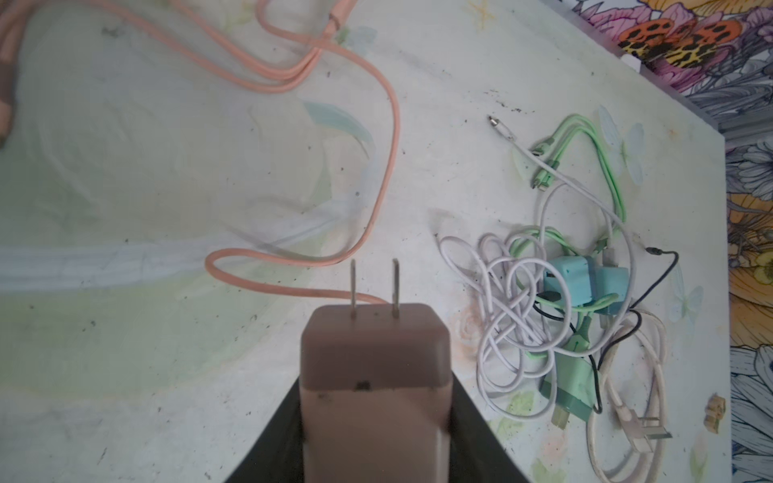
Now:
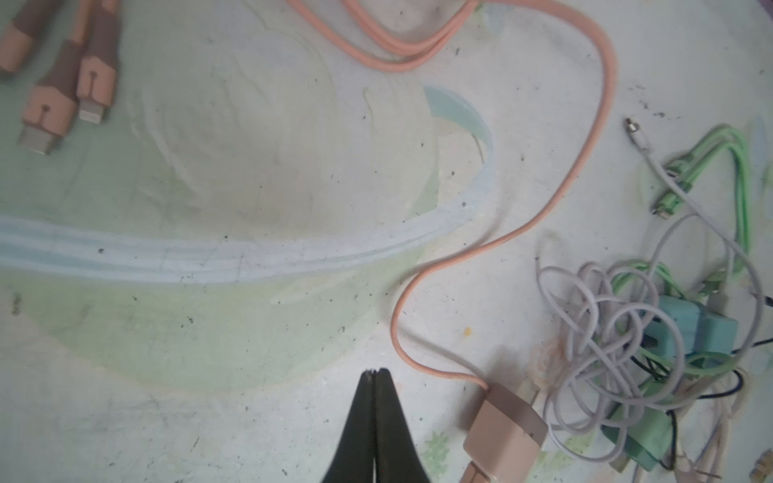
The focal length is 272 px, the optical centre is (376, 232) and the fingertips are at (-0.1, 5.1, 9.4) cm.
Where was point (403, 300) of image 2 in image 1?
[313, 284]
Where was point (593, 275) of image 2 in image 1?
[492, 244]
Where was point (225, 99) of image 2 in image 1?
[118, 123]
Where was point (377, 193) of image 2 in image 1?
[273, 191]
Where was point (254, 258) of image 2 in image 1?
[156, 257]
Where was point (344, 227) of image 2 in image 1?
[245, 222]
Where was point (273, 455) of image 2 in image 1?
[193, 457]
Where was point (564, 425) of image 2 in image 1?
[498, 389]
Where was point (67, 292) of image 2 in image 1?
out of view
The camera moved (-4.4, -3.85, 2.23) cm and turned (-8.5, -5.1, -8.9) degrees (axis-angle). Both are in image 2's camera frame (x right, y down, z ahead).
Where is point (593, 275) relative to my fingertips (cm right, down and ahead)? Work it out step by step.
Same point in image 1: (492, 244)
Lens distortion: small
With the camera's turn undone = (492, 244) rotated by (8.5, 5.1, 8.9) degrees = (521, 224)
Shift in x = 521 − 593 = -72 px
Pixels from centre = 521 − 376 = 145 px
Depth = (focal length × move right − pixels from centre × move ahead) ÷ shift = (272 × (-4.4) − 145 × 2.23) ÷ (-72) = (-1196.8 − 323.35) ÷ (-72) = -1520.15 ÷ (-72) = 21.1 cm
Right of the camera ≈ 16.9 cm
Down from the camera ≈ 3.2 cm
From the fingertips = (right, down, depth) − fingertips = (16.9, 3.2, 21.1) − (-0.1, 5.1, 9.4) = (17.0, -1.9, 11.7) cm
Would closing now pinch that exact spot? no
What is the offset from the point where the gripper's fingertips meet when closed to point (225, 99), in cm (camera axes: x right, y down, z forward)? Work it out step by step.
Same point in image 1: (118, 123)
Lens distortion: small
With the camera's turn undone = (118, 123) rotated by (8.5, 5.1, 8.9) degrees = (164, 45)
Shift in x = 164 − 225 = -61 px
Pixels from centre = 164 − 376 = -212 px
Depth = (focal length × move right − pixels from centre × move ahead) ÷ shift = (272 × (-4.4) − (-212) × 2.23) ÷ (-61) = (-1196.8 − (-472.76)) ÷ (-61) = -724.04 ÷ (-61) = 11.9 cm
Right of the camera ≈ -6.6 cm
Down from the camera ≈ -5.4 cm
From the fingertips = (right, down, depth) − fingertips = (-6.6, -5.4, 11.9) − (-0.1, 5.1, 9.4) = (-6.5, -10.5, 2.5) cm
Would closing now pinch that exact spot? no
